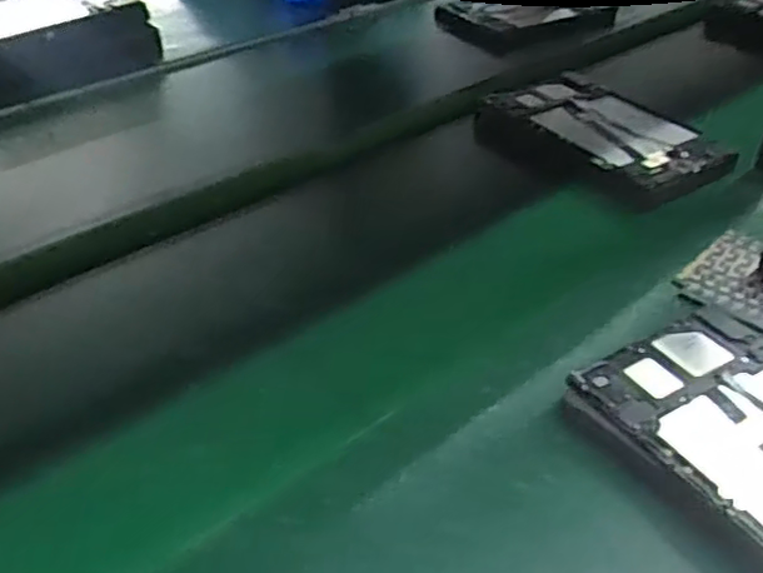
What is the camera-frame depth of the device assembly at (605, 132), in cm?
81.5
